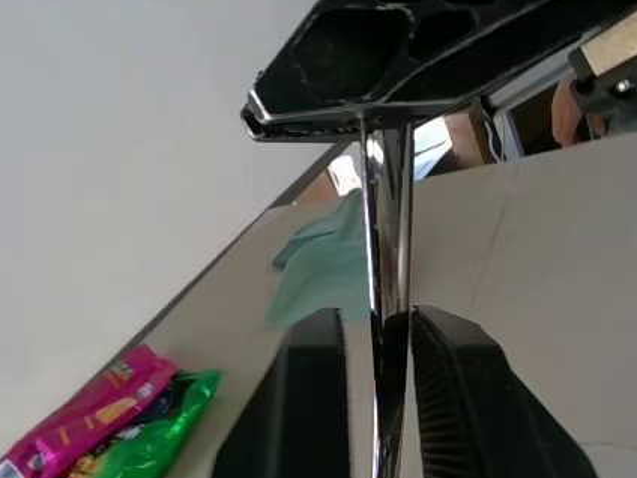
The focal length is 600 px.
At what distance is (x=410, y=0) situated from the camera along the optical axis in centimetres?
8.1

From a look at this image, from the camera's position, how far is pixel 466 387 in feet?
0.227

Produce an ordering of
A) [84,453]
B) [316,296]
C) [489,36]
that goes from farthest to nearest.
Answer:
[316,296]
[84,453]
[489,36]

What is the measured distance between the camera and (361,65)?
8.1cm

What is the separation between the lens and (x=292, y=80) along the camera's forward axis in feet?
0.264

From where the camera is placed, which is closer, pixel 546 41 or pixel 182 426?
pixel 546 41

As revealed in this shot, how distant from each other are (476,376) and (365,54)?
4.5 cm

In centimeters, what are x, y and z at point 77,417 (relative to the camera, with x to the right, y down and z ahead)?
(-21.2, 15.6, 50.9)

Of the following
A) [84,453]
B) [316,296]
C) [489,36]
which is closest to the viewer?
[489,36]

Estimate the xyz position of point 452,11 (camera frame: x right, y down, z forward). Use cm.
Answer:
(1.8, -3.0, 8.1)

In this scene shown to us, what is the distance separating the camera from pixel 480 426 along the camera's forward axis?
64mm

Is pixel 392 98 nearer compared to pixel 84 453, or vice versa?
pixel 392 98

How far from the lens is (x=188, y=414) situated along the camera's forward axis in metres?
0.473

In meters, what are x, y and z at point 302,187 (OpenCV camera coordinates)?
(-0.031, -0.102, 1.187)

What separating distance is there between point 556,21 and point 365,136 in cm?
2.9

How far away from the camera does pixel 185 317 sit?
69.4cm

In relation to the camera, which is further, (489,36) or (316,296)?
(316,296)

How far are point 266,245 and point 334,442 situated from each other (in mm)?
724

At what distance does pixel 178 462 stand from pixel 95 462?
0.063 m

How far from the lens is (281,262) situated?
695mm

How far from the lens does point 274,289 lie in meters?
0.659

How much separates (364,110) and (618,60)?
5.9 centimetres
